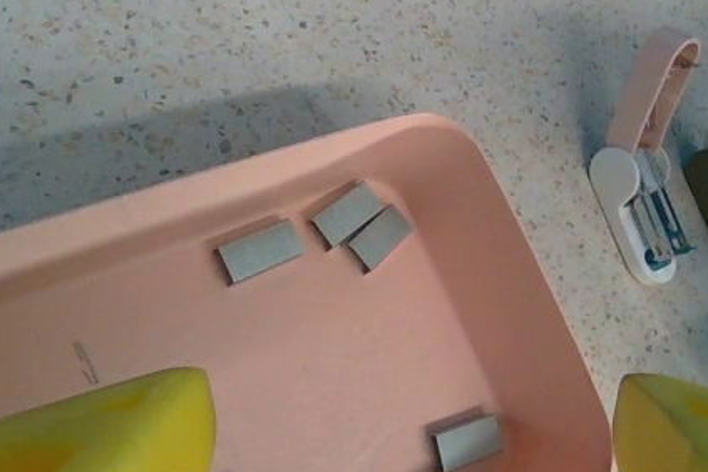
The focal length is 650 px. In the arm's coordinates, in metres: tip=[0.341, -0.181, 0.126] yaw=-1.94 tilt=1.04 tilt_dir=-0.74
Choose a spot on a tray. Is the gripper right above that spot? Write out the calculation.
Tray: at (541, 328)
Where the gripper would land: (197, 444)
Offset right in the image: about 0.098 m
Offset up in the image: about 0.038 m
Image right, in the arm's axes = (cos(yaw), sin(yaw)) = (cos(-1.94), sin(-1.94)) = (-0.361, -0.933)
Image up, in the arm's axes = (-sin(yaw), cos(yaw)) = (0.933, -0.361)
Move = offset right * image right + offset up * image up = 0.098 * (-0.361, -0.933) + 0.038 * (0.933, -0.361) = (0.000, -0.105) m
Goal = tip + move = (0.341, -0.181) + (0.000, -0.105) = (0.341, -0.286) m
Distance to move = sqrt(0.000^2 + (-0.105)^2) = 0.105 m
Lined up (within 0.02 m)? 0.105 >= 0.02, so no
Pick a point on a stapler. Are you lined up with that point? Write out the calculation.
Stapler: at (646, 178)
Where the gripper would land: (197, 444)
Offset right in the image: about 0.177 m
Offset up in the image: about 0.118 m
Image right, in the arm's axes = (cos(yaw), sin(yaw)) = (cos(-1.94), sin(-1.94)) = (-0.361, -0.933)
Image up, in the arm's axes = (-sin(yaw), cos(yaw)) = (0.933, -0.361)
Move = offset right * image right + offset up * image up = 0.177 * (-0.361, -0.933) + 0.118 * (0.933, -0.361) = (0.046, -0.208) m
Goal = tip + move = (0.341, -0.181) + (0.046, -0.208) = (0.387, -0.389) m
Distance to move = sqrt(0.046^2 + (-0.208)^2) = 0.213 m
Lined up (within 0.02 m)? 0.213 >= 0.02, so no
